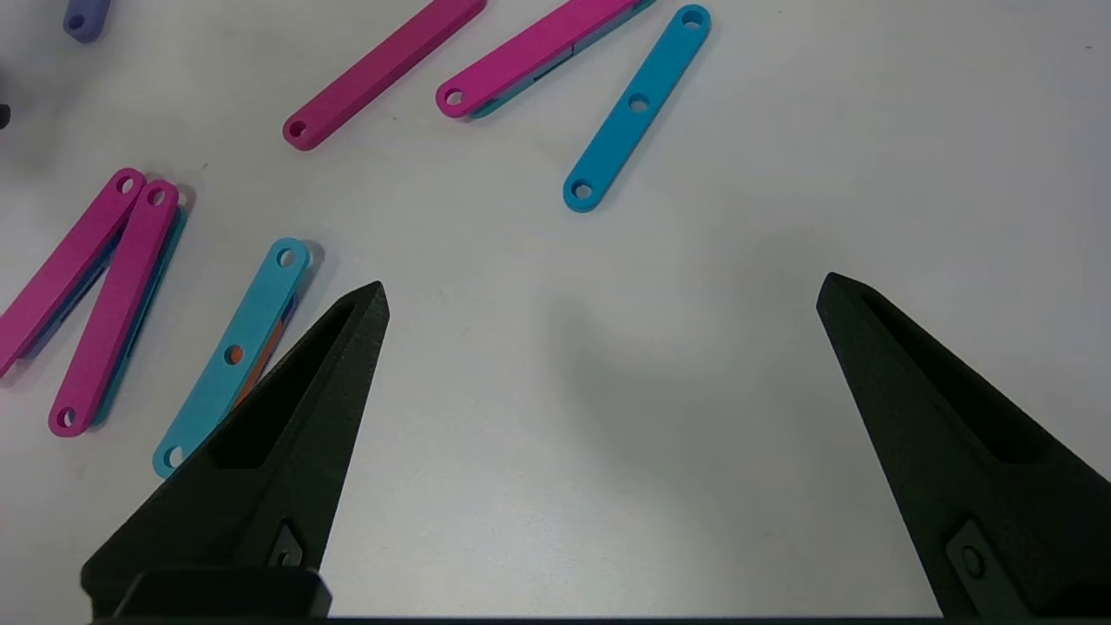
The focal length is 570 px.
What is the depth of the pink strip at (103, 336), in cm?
26.7
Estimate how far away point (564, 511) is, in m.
0.23
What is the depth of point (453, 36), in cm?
29.4
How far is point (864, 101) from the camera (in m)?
0.26
